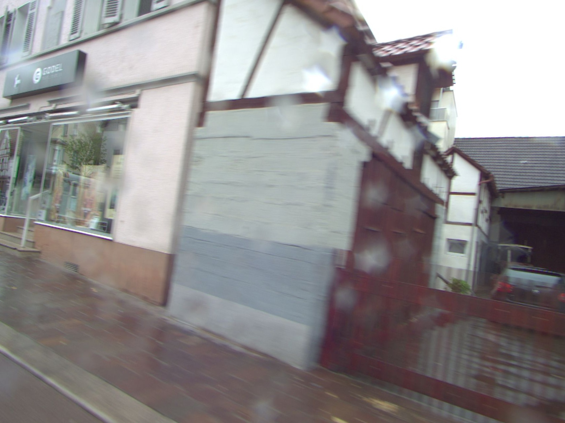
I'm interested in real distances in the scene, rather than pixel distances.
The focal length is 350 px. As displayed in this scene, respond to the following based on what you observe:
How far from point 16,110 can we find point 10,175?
218 centimetres

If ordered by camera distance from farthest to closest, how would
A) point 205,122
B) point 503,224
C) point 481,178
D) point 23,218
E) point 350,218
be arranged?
point 503,224, point 481,178, point 23,218, point 205,122, point 350,218

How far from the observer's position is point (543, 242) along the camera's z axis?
63.1 ft

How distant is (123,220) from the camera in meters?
5.94

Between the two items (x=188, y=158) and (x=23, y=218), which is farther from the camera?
(x=23, y=218)

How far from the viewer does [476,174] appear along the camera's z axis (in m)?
14.2

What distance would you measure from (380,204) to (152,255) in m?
3.73

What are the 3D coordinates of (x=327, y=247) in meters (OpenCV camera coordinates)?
(0.49, 0.39, 3.84)

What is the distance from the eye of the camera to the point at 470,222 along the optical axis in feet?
46.2

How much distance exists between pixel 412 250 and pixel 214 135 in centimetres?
458

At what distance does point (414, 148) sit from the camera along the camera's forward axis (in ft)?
20.8

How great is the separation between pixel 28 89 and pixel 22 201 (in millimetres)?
2813

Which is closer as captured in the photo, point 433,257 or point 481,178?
point 433,257

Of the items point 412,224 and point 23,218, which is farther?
point 23,218

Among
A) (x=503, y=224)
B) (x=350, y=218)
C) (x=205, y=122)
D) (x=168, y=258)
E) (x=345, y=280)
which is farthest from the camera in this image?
(x=503, y=224)

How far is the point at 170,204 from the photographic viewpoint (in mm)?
5364

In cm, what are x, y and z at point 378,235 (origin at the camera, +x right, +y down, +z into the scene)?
(143, 36, 526)

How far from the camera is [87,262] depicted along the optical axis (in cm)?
630

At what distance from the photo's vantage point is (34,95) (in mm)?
8337

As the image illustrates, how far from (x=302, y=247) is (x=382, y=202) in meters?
2.00

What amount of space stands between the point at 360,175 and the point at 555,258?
20.0 meters

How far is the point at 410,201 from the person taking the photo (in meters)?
6.57

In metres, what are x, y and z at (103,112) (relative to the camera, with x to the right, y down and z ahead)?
(-3.50, -1.85, 6.81)
